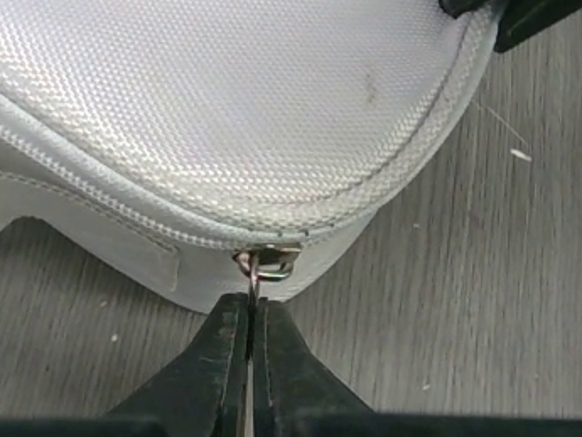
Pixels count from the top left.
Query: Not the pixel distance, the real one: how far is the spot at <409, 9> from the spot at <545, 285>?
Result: roughly 12 centimeters
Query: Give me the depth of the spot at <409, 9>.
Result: roughly 16 centimeters
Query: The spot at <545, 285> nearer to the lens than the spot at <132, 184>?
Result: no
